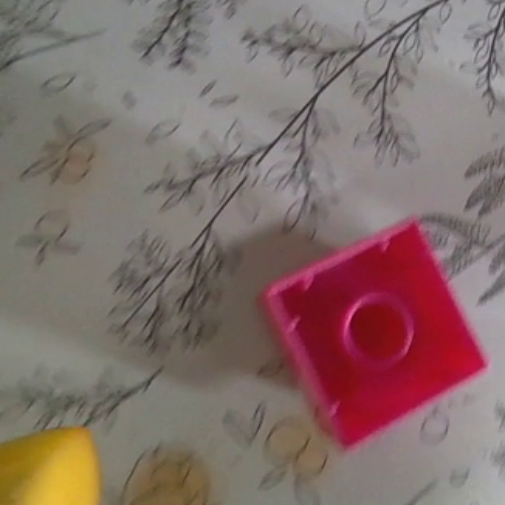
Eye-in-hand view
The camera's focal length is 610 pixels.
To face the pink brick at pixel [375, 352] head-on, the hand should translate 0.5 cm to the right and 0.4 cm up.
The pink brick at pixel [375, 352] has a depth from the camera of 11.0 cm.
